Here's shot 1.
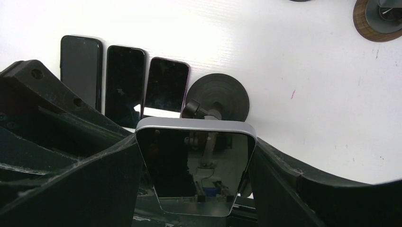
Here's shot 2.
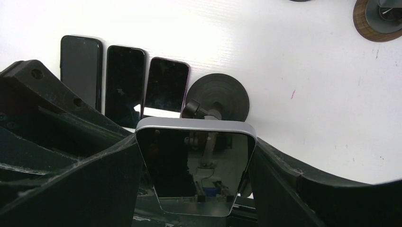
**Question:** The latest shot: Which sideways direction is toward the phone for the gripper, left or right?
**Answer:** left

